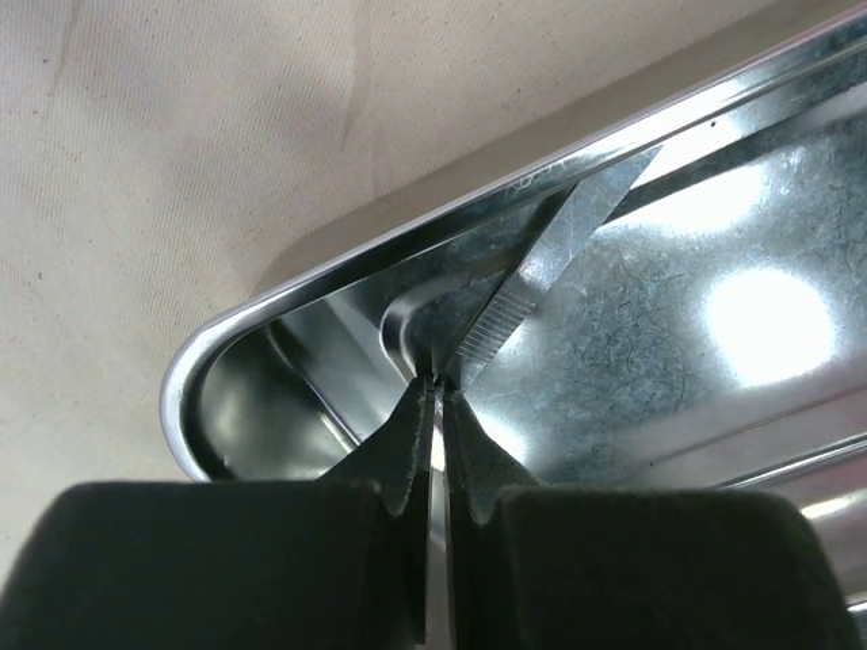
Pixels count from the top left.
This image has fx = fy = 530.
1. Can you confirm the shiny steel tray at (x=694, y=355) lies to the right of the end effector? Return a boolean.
True
